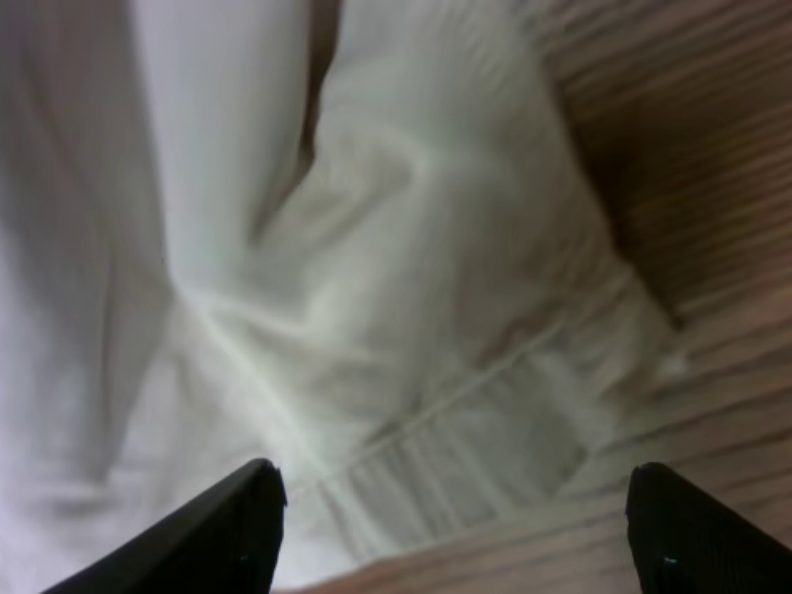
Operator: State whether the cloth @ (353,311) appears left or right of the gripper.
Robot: Left.
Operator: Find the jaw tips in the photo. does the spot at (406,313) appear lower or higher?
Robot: Higher.
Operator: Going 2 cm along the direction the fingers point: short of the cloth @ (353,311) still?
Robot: Yep.
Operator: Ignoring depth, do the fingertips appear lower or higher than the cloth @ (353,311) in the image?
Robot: Lower.
